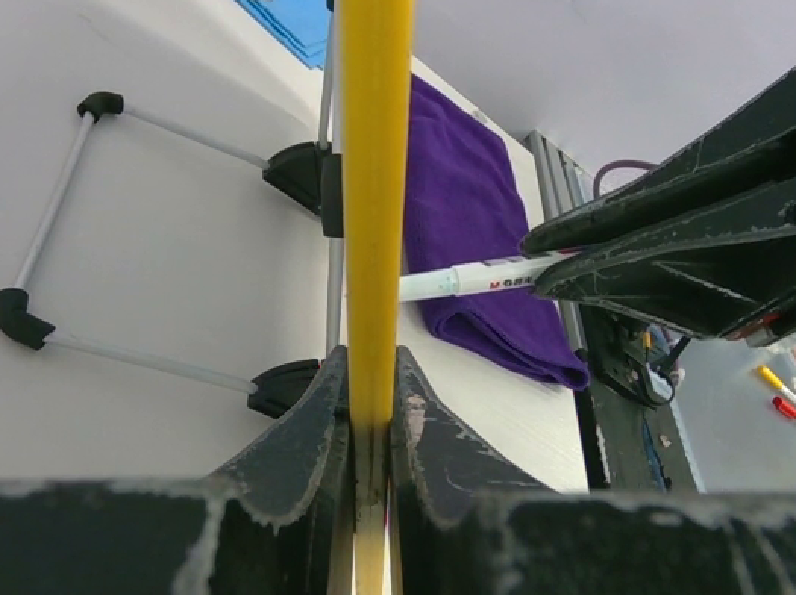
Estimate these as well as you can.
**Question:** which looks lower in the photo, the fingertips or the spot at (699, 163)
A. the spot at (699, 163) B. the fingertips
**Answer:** B

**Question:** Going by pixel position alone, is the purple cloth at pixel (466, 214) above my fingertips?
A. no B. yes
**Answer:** B

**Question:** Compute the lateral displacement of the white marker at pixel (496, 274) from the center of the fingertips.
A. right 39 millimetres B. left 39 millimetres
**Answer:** A

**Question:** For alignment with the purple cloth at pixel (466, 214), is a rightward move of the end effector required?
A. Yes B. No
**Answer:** A

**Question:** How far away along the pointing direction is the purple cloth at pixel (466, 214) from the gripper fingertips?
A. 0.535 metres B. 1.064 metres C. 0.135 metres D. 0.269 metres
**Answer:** D

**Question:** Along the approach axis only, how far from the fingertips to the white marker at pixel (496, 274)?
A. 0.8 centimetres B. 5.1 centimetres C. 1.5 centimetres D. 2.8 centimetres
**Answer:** B

